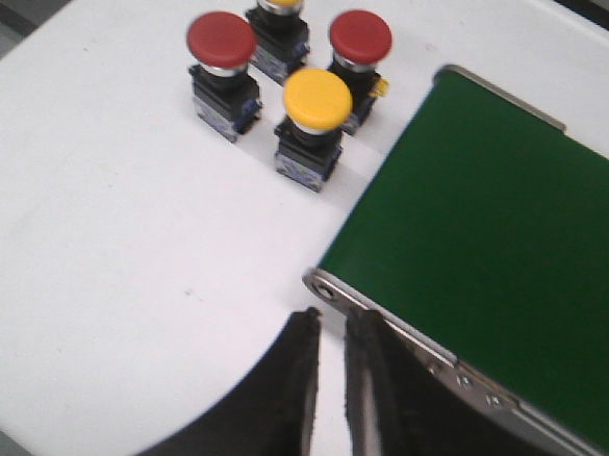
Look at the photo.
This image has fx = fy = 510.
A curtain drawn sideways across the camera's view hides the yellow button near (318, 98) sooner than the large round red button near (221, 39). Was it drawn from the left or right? Right.
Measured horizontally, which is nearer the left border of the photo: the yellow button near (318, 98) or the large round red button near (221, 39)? The large round red button.
